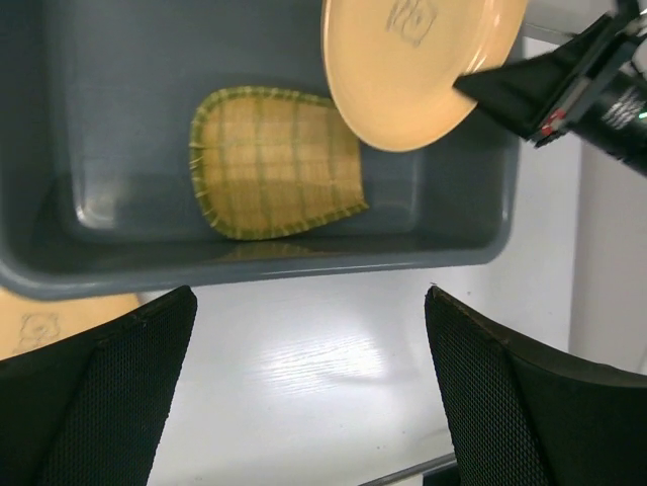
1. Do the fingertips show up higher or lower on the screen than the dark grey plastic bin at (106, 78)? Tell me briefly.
The fingertips are lower in the photo.
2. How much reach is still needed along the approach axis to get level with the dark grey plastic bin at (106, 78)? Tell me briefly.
Roughly 30.3 cm.
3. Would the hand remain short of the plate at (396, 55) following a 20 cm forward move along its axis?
yes
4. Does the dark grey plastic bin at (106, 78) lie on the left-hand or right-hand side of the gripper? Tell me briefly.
It's left for the dark grey plastic bin at (106, 78).
